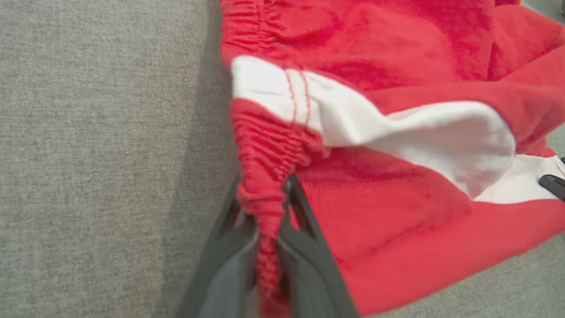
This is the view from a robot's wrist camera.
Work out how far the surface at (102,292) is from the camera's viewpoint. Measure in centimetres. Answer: Around 10.9 centimetres.
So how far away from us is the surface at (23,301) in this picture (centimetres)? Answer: Approximately 9.8 centimetres.
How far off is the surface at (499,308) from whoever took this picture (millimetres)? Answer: About 193 millimetres from the camera.
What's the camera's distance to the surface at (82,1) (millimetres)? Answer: Roughly 154 millimetres from the viewpoint.
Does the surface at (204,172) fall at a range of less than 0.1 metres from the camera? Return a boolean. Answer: False
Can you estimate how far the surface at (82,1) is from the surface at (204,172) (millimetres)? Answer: Roughly 93 millimetres.
